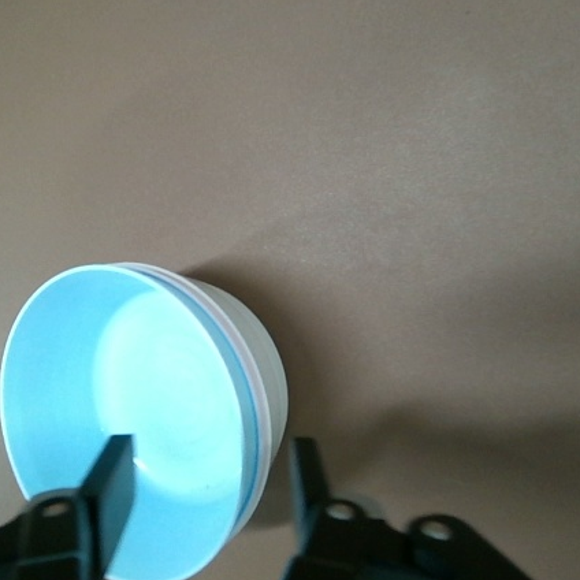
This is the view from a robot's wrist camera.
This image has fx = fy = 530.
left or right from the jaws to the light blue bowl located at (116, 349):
Left.
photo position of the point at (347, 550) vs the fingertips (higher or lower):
Lower.
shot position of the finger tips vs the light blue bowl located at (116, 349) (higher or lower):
Lower.
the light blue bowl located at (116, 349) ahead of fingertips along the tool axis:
3.2 inches.
